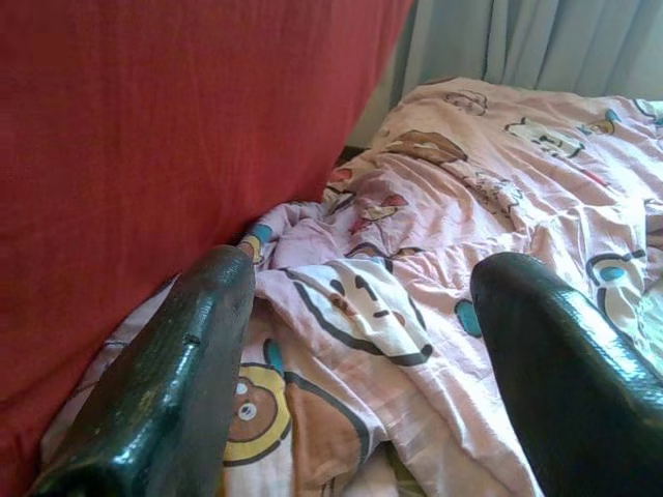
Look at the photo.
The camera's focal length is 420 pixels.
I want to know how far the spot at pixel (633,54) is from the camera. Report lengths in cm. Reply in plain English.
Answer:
From the lens, the spot at pixel (633,54) is about 122.6 cm away.
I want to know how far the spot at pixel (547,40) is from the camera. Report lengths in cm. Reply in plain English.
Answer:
From the lens, the spot at pixel (547,40) is about 126.2 cm away.
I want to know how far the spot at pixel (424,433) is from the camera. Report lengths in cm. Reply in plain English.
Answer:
From the lens, the spot at pixel (424,433) is about 36.1 cm away.
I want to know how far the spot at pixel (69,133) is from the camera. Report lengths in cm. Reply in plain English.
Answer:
From the lens, the spot at pixel (69,133) is about 19.9 cm away.
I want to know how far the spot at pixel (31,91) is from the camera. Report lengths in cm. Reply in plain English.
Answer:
From the lens, the spot at pixel (31,91) is about 17.4 cm away.
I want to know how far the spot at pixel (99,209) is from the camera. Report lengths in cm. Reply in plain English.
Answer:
From the lens, the spot at pixel (99,209) is about 24.7 cm away.
